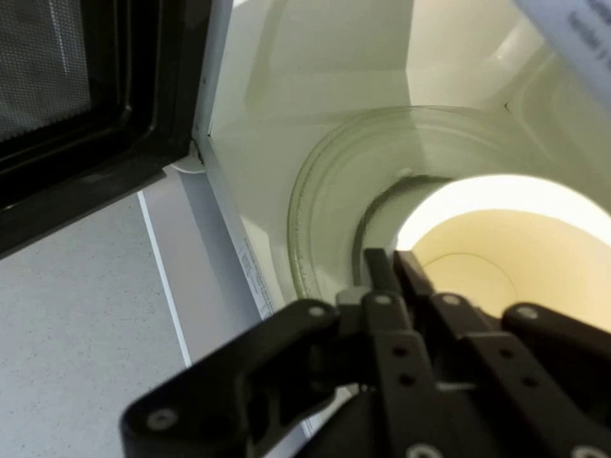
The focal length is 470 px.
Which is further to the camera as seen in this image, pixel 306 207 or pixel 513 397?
pixel 306 207

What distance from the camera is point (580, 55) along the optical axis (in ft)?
0.30

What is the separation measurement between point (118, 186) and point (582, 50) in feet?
0.88

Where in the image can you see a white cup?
(542, 267)

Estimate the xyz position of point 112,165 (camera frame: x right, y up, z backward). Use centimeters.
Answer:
(-11.5, 3.8, -27.8)

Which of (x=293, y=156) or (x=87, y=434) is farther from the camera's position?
(x=87, y=434)

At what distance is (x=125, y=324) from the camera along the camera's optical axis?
777 mm

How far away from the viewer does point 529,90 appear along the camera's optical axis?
16.31 inches

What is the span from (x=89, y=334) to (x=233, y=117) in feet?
1.95

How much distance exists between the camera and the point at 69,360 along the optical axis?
0.72 metres

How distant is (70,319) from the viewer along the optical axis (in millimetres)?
758

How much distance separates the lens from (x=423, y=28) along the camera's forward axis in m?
0.33

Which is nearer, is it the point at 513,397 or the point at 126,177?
the point at 513,397

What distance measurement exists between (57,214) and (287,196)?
136mm

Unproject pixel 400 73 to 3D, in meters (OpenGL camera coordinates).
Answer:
(0.073, 0.120, -0.360)

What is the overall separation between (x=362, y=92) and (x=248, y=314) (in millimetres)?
183

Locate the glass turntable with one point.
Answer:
(303, 210)

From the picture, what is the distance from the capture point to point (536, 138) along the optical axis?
16.11 inches

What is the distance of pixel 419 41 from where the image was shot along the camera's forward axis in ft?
1.12
